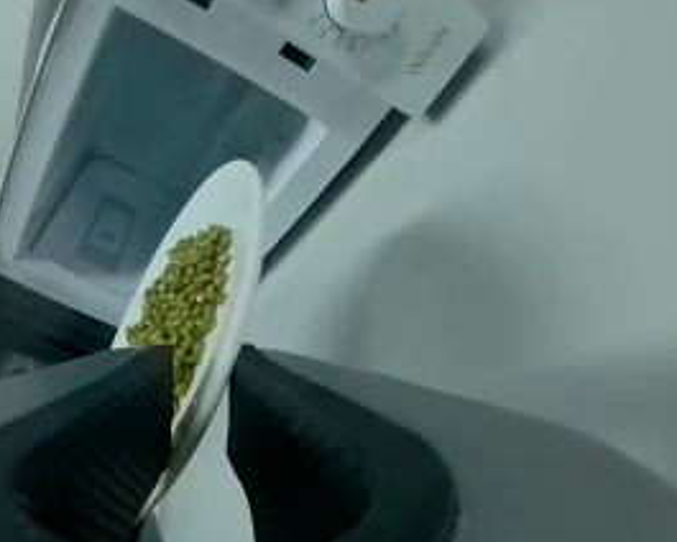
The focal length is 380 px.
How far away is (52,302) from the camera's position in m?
0.321

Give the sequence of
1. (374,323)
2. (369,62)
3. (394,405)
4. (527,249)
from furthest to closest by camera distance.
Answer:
(374,323) > (369,62) > (527,249) > (394,405)

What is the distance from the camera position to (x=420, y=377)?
0.700ft

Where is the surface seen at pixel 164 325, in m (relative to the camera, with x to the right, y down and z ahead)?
(-0.063, 0.023, 0.139)

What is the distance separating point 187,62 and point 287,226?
28.4 centimetres

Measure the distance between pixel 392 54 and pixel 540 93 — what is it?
0.087 metres

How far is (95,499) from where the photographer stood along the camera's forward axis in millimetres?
76

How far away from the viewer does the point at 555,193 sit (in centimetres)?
18.4

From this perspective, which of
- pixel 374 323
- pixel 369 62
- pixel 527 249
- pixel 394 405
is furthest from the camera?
pixel 374 323

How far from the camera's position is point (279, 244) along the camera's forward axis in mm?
380

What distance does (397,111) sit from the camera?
0.302m

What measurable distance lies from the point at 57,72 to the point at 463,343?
0.296 meters

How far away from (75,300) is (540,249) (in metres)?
0.387

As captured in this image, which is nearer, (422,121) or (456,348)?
(456,348)

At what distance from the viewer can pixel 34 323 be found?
305 millimetres

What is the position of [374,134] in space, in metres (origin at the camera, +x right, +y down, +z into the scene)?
(0.034, -0.110, 0.317)

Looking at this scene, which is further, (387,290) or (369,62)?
(387,290)

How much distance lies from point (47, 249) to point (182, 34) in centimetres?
28.7

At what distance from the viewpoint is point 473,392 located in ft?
0.616

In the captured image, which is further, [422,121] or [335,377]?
[422,121]

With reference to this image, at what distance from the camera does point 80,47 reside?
18.3 centimetres

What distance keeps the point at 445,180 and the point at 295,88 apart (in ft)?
0.381

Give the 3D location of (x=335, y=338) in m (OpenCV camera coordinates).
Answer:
(-0.001, 0.045, 0.274)
